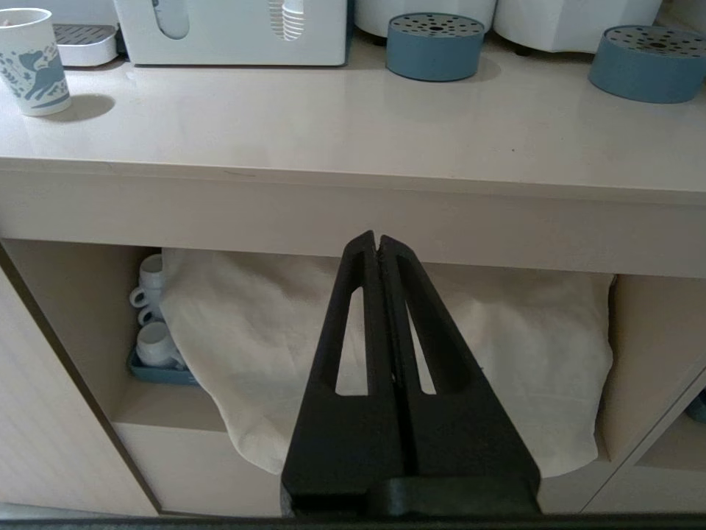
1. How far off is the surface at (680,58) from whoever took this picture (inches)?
Roughly 20.4 inches.
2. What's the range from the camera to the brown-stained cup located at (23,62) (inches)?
Roughly 17.8 inches.
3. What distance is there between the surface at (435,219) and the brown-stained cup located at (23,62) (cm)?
Roughly 42.4 centimetres.
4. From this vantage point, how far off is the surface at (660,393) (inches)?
Roughly 25.1 inches.
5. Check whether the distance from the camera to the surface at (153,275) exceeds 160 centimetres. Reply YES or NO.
NO.
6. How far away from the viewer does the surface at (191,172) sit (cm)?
Roughly 42.9 centimetres.
